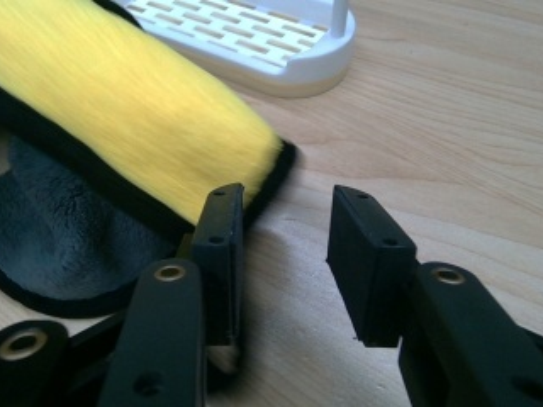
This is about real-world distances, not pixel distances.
What's the length of the vector from the spot at pixel x=61, y=112 to the spot at pixel x=75, y=251? No need to be exact.
Answer: 6cm
which is nearer, the spot at pixel x=61, y=112 or the spot at pixel x=75, y=251
Answer: The spot at pixel x=61, y=112
Say whether the spot at pixel x=221, y=353 is located less than 6.2cm from the camera that shot this. (yes/no)
Answer: No
What distance is the spot at pixel x=129, y=200 from the camera at? No need to be exact.
Answer: 12cm
Which is farther from the spot the photo was taken from, the spot at pixel x=447, y=38 or the spot at pixel x=251, y=379?
Answer: The spot at pixel x=447, y=38
